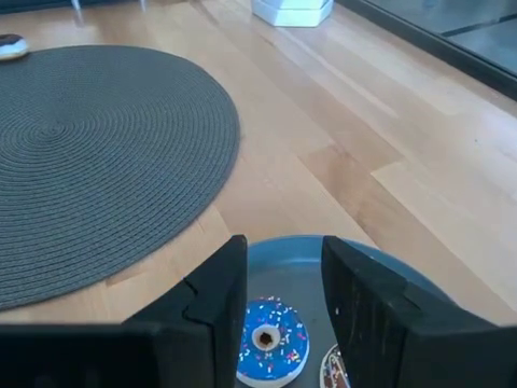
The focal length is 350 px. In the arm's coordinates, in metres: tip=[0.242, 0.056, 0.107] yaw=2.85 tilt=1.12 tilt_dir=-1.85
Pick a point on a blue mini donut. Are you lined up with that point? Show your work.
Blue mini donut: at (267, 344)
Going straight down, the gripper lands at: (281, 364)
Gap right in the picture ≈ -0.007 m
Gap up in the picture ≈ 0.012 m
Picture right, in the arm's axes = (cos(yaw), sin(yaw)) = (cos(2.85), sin(2.85)) = (-0.958, 0.287)
Picture up, in the arm's axes = (-sin(yaw), cos(yaw)) = (-0.287, -0.958)
Move = gap right * picture right + gap up * picture up = -0.007 * (-0.958, 0.287) + 0.012 * (-0.287, -0.958) = (0.003, -0.014) m
New position = tip + move = (0.242, 0.056) + (0.003, -0.014) = (0.245, 0.042) m
Length of the move = sqrt(0.003^2 + (-0.014)^2) = 0.014 m
Lined up (within 0.02 m)? 0.014 < 0.02, so yes
